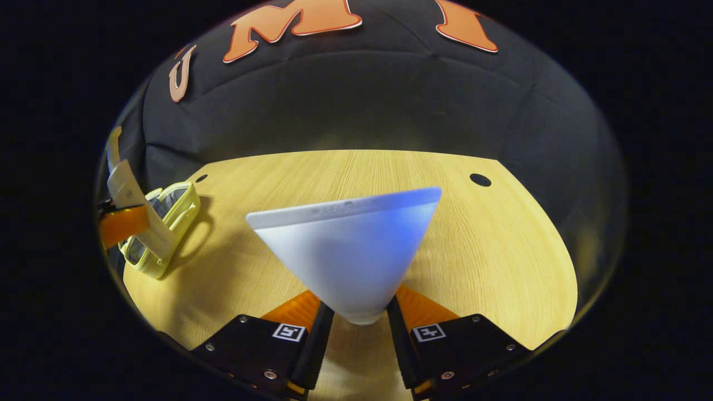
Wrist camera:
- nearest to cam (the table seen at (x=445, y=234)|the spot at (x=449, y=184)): table seen at (x=445, y=234)
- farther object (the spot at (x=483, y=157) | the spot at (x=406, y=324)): spot at (x=483, y=157)
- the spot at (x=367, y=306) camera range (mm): 100
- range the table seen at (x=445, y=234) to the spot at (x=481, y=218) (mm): 87
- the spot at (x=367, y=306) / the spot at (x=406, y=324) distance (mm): 32
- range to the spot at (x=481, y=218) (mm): 252
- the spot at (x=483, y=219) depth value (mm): 250
